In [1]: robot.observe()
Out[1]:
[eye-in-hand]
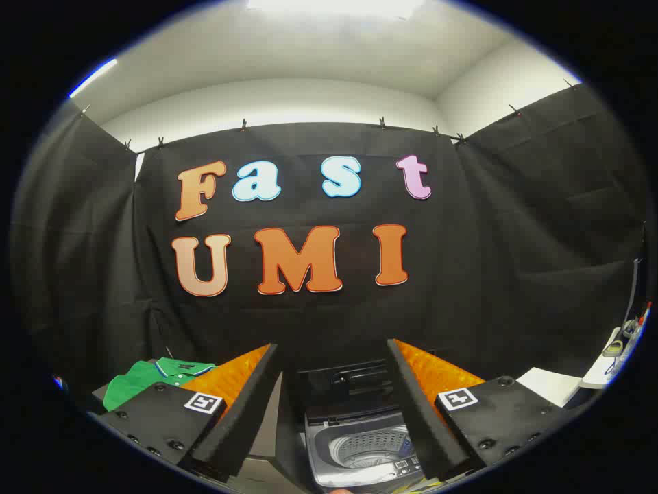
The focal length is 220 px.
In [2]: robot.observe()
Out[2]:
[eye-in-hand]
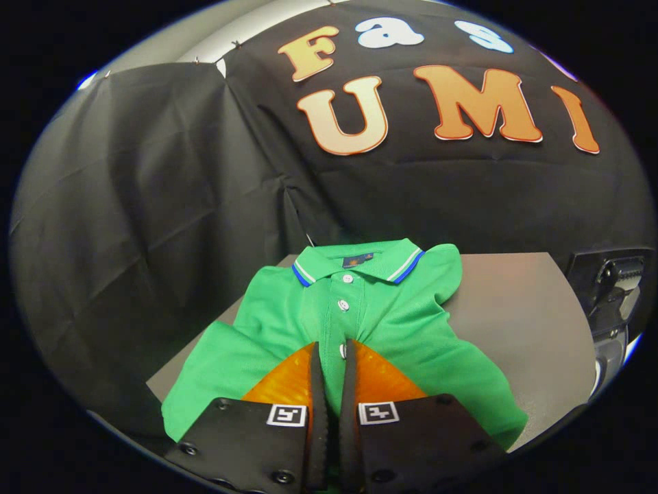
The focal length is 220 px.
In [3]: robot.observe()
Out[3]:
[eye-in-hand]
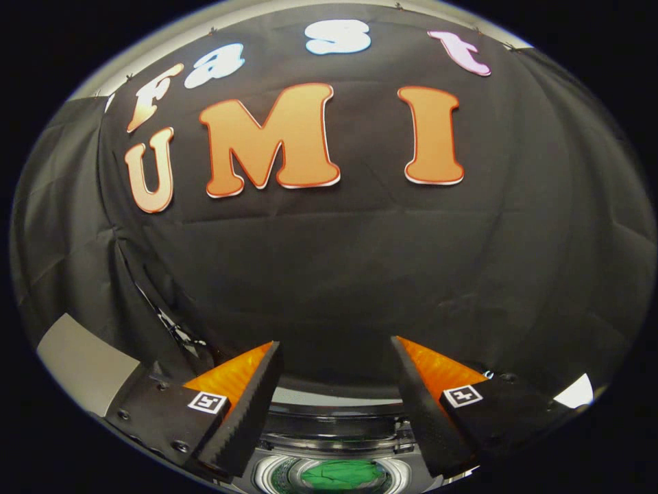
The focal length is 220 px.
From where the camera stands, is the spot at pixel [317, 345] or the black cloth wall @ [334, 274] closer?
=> the black cloth wall @ [334, 274]
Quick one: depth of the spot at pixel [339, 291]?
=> about 0.659 metres
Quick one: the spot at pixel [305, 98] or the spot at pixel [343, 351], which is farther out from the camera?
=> the spot at pixel [343, 351]
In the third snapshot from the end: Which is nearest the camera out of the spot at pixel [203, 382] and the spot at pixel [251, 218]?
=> the spot at pixel [203, 382]
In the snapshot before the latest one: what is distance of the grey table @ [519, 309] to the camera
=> about 0.152 metres
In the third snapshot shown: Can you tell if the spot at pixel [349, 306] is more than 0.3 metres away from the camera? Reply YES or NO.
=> YES
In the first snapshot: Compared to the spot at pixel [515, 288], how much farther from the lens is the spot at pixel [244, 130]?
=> about 0.202 metres
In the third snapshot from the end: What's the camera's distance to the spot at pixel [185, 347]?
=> about 0.971 metres
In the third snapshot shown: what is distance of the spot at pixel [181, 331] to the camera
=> about 0.956 metres
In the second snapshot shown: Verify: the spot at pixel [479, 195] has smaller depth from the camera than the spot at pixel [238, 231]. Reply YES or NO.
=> YES
